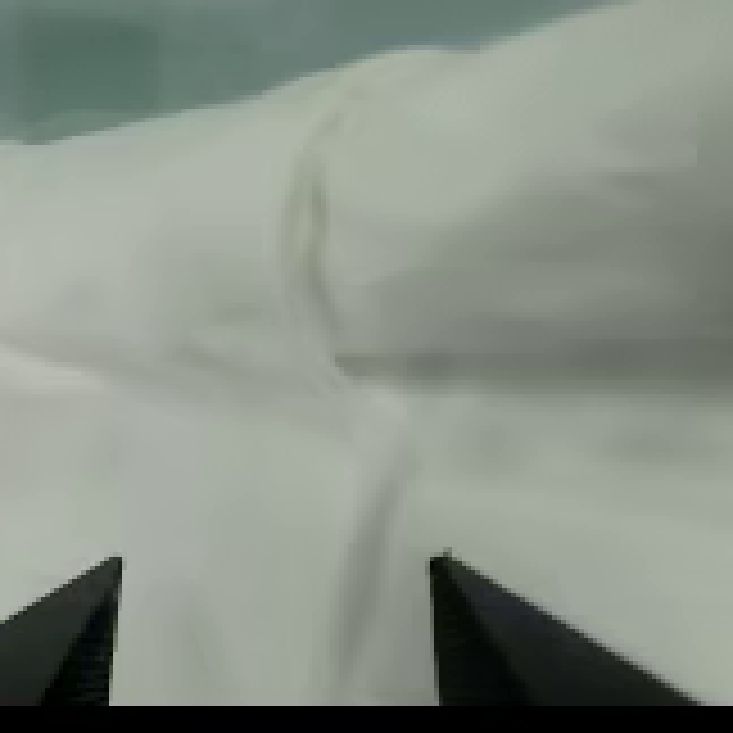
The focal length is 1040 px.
depth of the spot at (631, 418)
Answer in centimeters. 18.0 cm
In terms of distance from the camera, does the spot at (617, 667) exceed the spot at (676, 499)? No
Distance of the spot at (242, 61) from camera < 40 cm? Yes
Report the depth value at the spot at (644, 6). Answer in centimeters. 15.0 cm
Tell me the distance between the camera and the spot at (441, 635). Answer in centimeters. 19.0 cm
Distance of the spot at (368, 20) from the lens in centimeters? 17.5 cm
